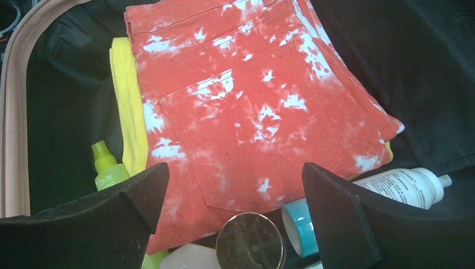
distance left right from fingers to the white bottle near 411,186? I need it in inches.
right: 5.8

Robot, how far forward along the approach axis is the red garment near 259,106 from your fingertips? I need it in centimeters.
9.8

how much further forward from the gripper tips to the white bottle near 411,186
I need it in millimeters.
15

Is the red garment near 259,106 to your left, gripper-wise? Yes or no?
no

